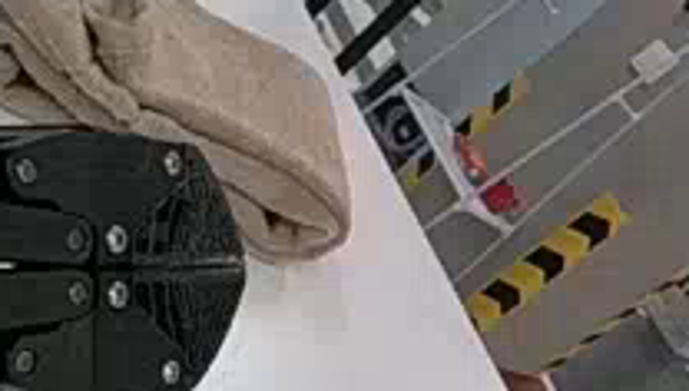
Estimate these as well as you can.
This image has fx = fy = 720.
Please identify which of point (564,87) and point (332,8) is nearest the camera.
A: point (564,87) B: point (332,8)
=> A: point (564,87)
depth check: point (402,273) vs point (501,164), which is farther
A: point (501,164) B: point (402,273)
=> A: point (501,164)
In this picture, how far from the camera is point (578,24)?
A: 157 cm B: 250 cm C: 398 cm D: 634 cm
=> B: 250 cm
Which of point (664,190) and point (332,21) is at the greater distance from the camera?
A: point (332,21) B: point (664,190)
=> A: point (332,21)
Not the pixel distance, the real one: how far is point (564,87) from point (664,190)?
A: 52 cm B: 108 cm C: 225 cm D: 25 cm
=> A: 52 cm
